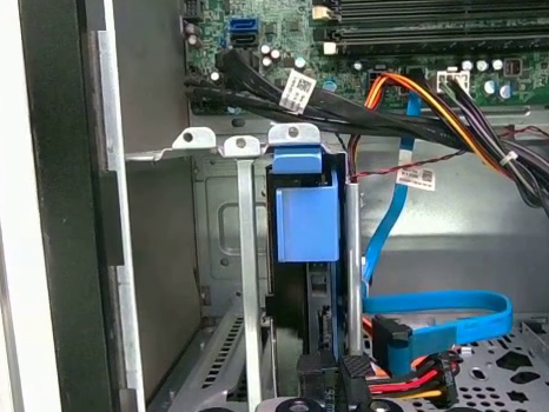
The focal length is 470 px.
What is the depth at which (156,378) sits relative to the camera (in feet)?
0.747

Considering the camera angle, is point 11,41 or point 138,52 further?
point 11,41

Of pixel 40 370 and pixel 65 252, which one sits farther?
pixel 40 370

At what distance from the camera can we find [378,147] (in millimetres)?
301

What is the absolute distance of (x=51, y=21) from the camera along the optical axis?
144 mm

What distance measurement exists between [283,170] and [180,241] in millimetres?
150

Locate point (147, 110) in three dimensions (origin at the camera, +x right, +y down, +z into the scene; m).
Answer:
(-0.062, -0.048, 0.234)

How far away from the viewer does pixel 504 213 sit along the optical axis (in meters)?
0.307

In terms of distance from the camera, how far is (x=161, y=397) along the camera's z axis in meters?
0.225

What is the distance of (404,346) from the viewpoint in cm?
16.2

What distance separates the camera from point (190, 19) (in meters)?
0.288

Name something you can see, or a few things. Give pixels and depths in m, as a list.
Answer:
- drive cage (246, 263): 0.169 m

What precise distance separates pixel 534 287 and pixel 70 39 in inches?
12.29

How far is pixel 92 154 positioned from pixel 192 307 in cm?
17.5

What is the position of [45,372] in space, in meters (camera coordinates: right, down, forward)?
(-0.173, 0.126, 0.364)

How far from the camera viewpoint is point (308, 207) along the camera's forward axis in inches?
6.33

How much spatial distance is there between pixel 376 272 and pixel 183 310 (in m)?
0.133

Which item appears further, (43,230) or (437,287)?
(437,287)
